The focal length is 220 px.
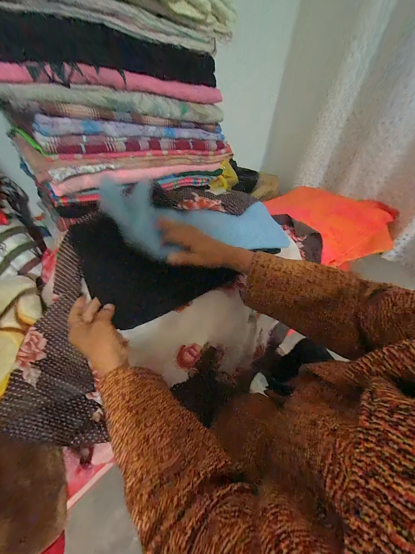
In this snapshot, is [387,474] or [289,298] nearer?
[387,474]

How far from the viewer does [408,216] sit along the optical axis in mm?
956

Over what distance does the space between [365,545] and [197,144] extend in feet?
2.455

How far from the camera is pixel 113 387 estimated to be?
283 millimetres

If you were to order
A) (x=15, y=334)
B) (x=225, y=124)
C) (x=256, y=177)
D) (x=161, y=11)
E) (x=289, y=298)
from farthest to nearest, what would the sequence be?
(x=256, y=177) > (x=225, y=124) > (x=161, y=11) > (x=15, y=334) > (x=289, y=298)

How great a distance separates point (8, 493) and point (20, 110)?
62.1 cm

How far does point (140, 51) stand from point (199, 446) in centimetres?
76.3

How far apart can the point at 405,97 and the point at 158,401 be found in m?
1.179

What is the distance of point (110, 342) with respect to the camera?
0.321 m

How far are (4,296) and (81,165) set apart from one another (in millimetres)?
327

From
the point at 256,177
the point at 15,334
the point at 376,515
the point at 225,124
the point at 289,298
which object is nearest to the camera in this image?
the point at 376,515

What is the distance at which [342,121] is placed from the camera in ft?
2.901

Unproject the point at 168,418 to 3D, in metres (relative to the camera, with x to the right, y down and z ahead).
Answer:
(-0.050, 0.183, 0.280)

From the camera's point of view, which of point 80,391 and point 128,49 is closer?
point 80,391

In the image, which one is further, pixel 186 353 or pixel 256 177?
pixel 256 177

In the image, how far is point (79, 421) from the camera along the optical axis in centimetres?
34.6

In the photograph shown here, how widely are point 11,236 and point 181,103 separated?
54.5 centimetres

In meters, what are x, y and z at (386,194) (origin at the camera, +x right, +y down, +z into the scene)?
(0.791, -0.364, 0.958)

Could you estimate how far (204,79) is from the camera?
23.60 inches

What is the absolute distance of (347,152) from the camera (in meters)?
0.988

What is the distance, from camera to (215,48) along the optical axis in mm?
534

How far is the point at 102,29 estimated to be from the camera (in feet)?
1.421

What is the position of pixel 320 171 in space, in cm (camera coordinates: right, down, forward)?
(56.4, -52.7, 108.5)
